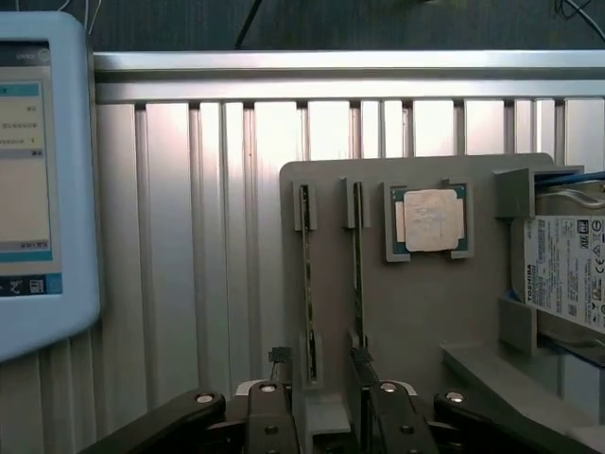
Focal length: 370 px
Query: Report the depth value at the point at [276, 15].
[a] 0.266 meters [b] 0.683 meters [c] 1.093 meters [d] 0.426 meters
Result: c
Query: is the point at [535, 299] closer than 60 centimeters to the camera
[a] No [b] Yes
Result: b
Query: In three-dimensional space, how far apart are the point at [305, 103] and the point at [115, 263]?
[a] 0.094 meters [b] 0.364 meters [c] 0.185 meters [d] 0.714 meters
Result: c
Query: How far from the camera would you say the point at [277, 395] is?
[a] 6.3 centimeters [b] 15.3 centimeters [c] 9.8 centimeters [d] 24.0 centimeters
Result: c
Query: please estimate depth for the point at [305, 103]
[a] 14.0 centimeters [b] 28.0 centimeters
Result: b
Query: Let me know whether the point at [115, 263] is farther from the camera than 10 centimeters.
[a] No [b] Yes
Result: b
